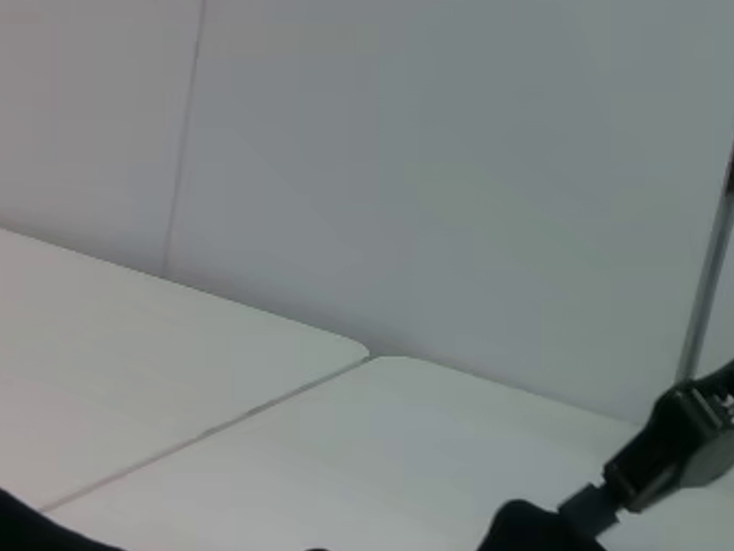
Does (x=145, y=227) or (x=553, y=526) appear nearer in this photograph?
(x=553, y=526)

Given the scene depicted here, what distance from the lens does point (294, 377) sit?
801 mm

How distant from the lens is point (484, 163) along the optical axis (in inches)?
33.62

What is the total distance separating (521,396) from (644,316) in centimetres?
9.5

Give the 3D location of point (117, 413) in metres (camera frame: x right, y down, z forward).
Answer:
(-0.128, 0.071, 0.690)

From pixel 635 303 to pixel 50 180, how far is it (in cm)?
43.9

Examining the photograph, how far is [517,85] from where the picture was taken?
83.7cm

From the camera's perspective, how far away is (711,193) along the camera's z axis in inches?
31.55

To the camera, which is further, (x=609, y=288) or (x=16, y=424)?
(x=609, y=288)

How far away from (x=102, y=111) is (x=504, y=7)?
0.307 metres

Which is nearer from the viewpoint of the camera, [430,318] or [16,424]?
[16,424]

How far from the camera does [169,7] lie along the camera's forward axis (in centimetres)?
92.3

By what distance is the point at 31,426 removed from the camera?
2.147 ft

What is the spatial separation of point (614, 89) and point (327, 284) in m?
0.240

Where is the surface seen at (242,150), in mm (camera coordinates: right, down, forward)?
(-86, -87, 921)

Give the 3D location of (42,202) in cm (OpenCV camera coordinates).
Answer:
(-23.8, -5.4, 99.1)

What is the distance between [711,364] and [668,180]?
119 mm

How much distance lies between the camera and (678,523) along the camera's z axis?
68.4 cm

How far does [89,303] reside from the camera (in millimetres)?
861

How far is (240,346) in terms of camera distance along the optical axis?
0.836m

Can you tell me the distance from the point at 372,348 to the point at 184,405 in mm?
207
